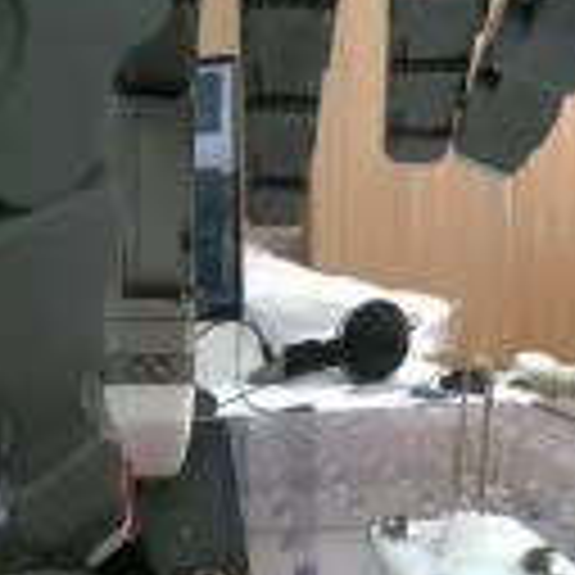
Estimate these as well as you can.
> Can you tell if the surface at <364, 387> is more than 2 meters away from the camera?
no
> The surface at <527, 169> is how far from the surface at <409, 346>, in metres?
Around 2.022 meters, point to point.
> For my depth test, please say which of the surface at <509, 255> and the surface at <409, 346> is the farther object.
The surface at <509, 255> is further.
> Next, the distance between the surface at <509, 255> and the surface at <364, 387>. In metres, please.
Approximately 2.023 meters.
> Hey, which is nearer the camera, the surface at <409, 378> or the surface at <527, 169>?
The surface at <409, 378> is closest.
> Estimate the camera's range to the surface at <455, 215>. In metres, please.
Somewhere near 2.694 meters.
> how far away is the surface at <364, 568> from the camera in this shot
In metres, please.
Depth: 0.157 meters.
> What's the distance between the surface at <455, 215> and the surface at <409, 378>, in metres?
Roughly 1.824 meters in a straight line.
